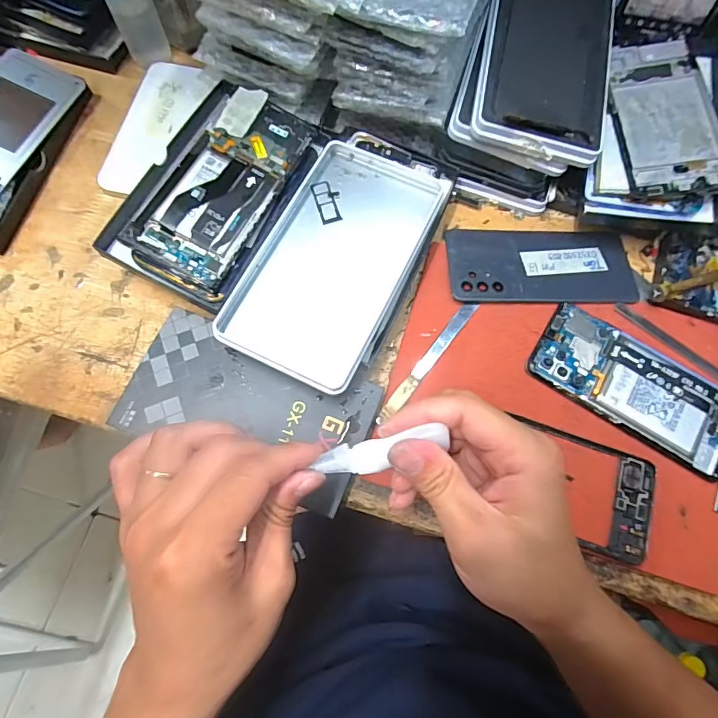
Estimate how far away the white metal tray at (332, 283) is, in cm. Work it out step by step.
Opposite edges: (389, 160), (276, 370)
Real size ≈ 17.6 cm
Size in pixels = √((389 - 276)² + (370 - 160)²) = 238 px
Focal length ≈ 440 px
Depth = focal length · real size / size in pixels = 440 · 17.6 / 238 = 32.5 cm
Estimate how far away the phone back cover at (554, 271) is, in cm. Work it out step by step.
Opposite edges: (448, 266), (630, 266)
Real size ≈ 15.4 cm
Size in pixels = 630 - 448 = 182 px
Depth = focal length · real size / size in pixels = 440 · 15.4 / 182 = 37.2 cm
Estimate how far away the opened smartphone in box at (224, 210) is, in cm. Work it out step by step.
Opposite edges: (261, 90), (138, 274)
Real size ≈ 16.6 cm
Size in pixels = √((261 - 138)² + (274 - 90)²) = 221 px
Depth = focal length · real size / size in pixels = 440 · 16.6 / 221 = 33.0 cm
